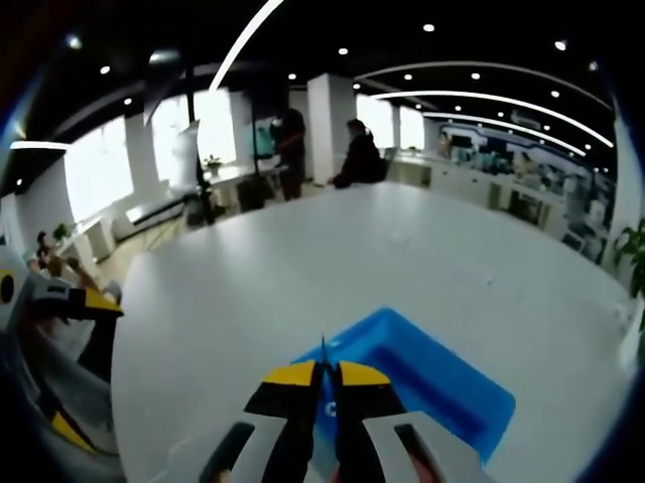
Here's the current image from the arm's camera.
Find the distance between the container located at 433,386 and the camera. Approximately 161 mm
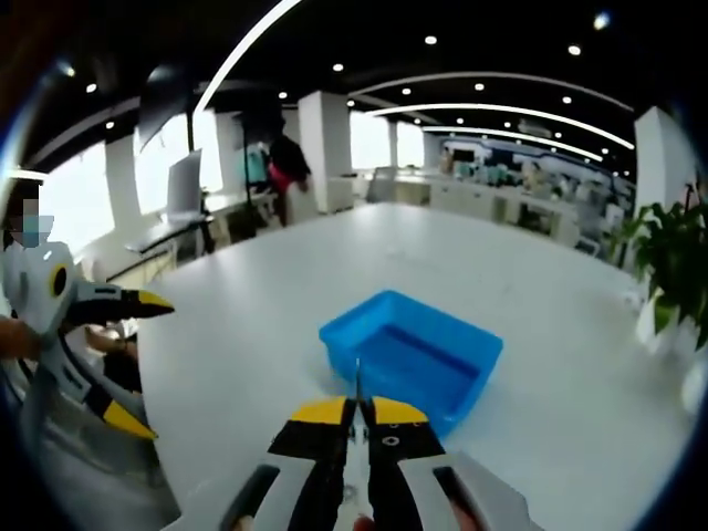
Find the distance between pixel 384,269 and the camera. Approximately 494 mm
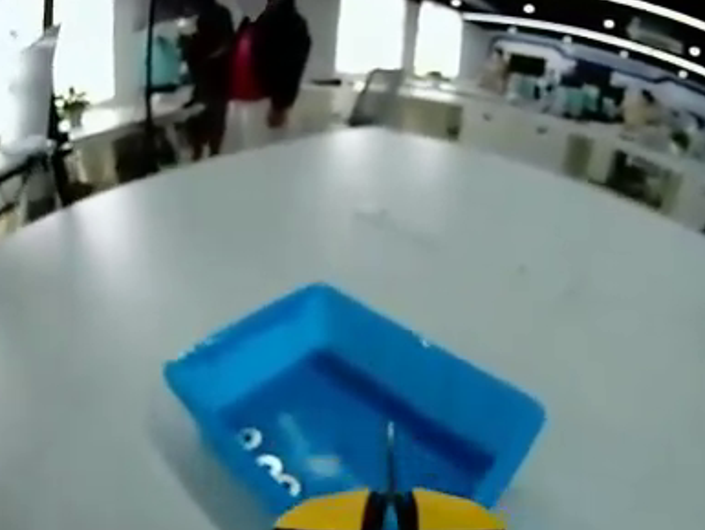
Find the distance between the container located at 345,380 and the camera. Approximately 251 mm
